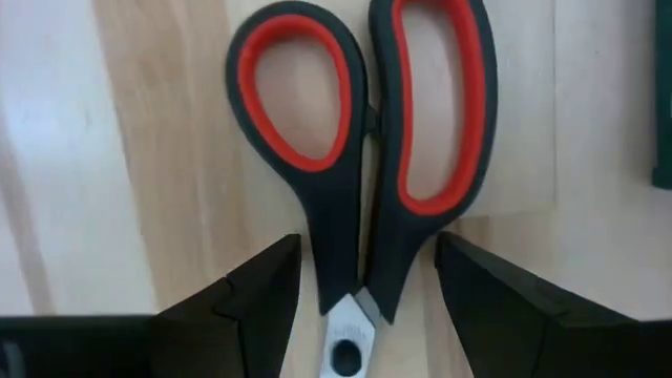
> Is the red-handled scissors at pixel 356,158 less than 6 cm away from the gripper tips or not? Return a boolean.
True
